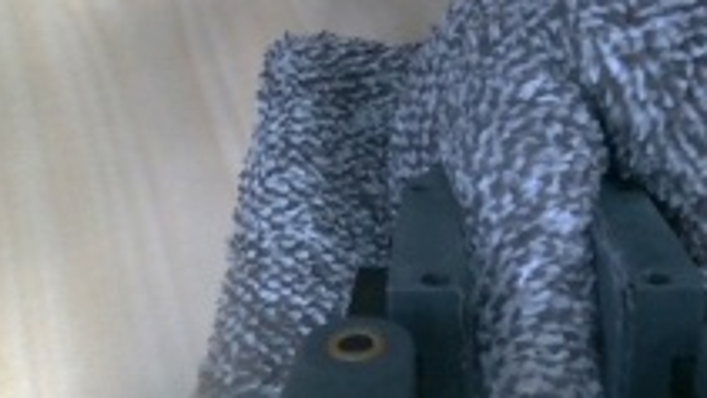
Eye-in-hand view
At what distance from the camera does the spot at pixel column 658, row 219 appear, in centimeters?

About 7.3 centimeters.

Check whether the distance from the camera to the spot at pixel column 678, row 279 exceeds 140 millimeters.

Nope.

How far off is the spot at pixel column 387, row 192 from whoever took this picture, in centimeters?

About 9.8 centimeters.

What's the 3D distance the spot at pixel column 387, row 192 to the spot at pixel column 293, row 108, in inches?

About 0.7 inches.

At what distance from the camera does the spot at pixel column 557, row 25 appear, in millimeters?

About 80 millimeters.

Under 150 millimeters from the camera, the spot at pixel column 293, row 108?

Yep.

